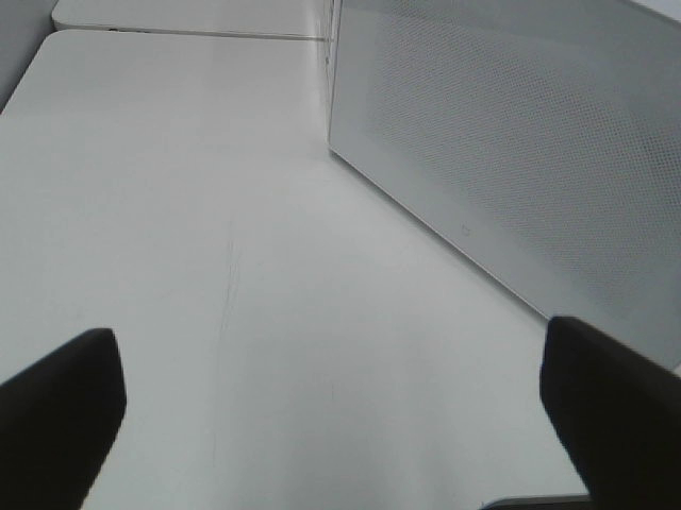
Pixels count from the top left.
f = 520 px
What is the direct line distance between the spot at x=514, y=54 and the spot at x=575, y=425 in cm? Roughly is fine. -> 27
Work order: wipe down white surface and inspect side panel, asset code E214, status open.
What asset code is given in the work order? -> E214
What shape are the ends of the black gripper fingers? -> The ends of the gripper fingers are rounded.
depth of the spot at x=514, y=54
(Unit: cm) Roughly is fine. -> 33
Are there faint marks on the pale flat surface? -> Yes, there are a few faint thin marks on it.
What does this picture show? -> It shows a smooth, empty white surface with a grey panel covered in tiny dots standing at the upper right, and two dark gripper fingers at the lower corners.
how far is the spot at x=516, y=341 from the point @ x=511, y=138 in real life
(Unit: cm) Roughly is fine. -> 16
